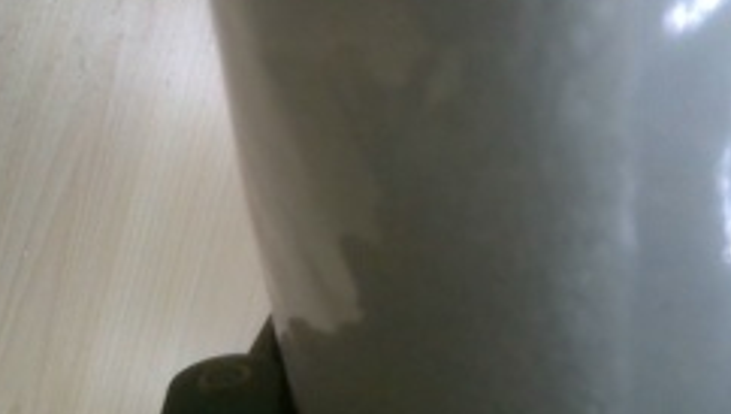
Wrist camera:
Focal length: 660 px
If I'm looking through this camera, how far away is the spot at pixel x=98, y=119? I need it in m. About 0.266 meters
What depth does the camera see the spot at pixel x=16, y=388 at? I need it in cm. About 26.6 centimeters
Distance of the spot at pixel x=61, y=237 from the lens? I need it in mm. About 266 millimeters
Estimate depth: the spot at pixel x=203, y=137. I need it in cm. About 35.1 centimeters
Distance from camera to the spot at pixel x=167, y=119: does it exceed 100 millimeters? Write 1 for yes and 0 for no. 1
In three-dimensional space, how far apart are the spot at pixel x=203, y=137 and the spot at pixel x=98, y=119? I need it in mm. About 87 millimeters
